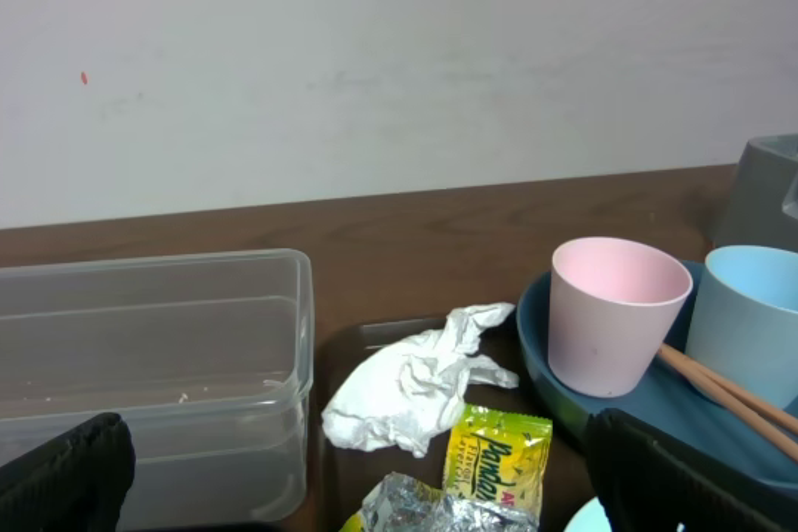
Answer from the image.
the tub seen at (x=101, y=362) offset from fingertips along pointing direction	19.6 cm
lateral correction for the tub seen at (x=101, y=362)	Left
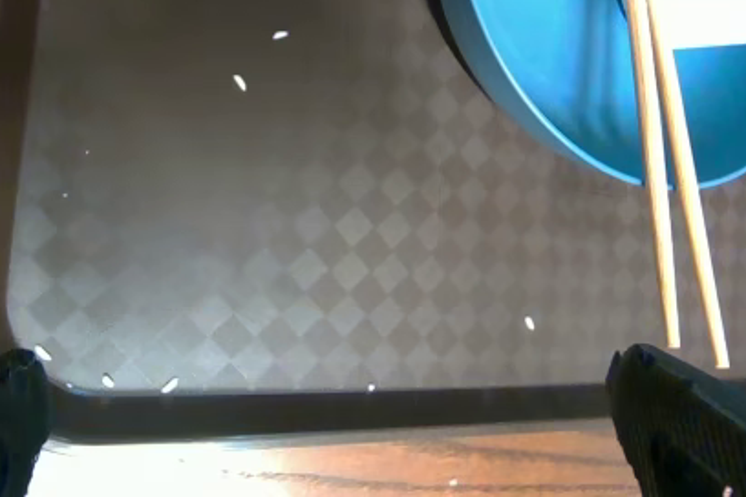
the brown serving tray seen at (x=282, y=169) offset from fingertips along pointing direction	13.1 cm
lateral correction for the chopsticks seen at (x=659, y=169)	Right
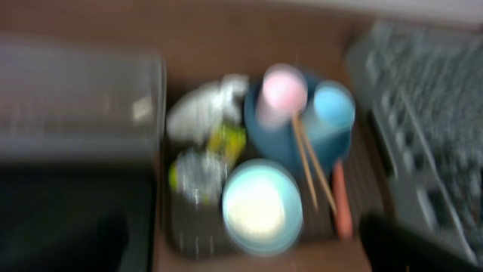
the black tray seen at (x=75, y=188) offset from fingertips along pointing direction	20.8 cm
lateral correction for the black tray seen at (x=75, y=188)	Left
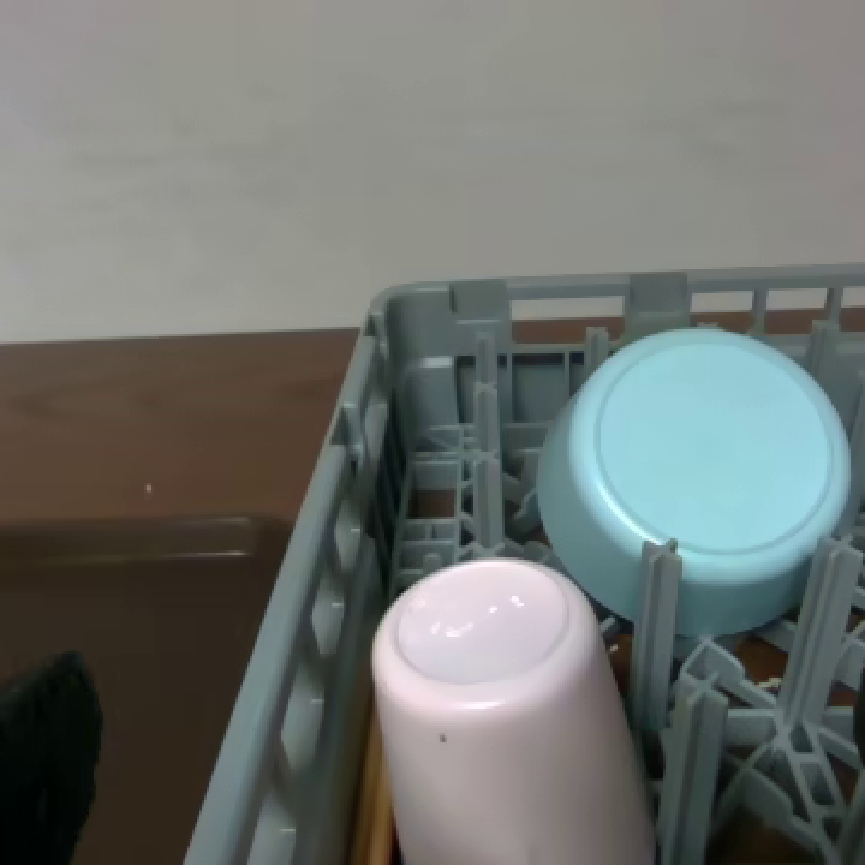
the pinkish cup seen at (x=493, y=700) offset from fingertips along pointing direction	6.0 cm
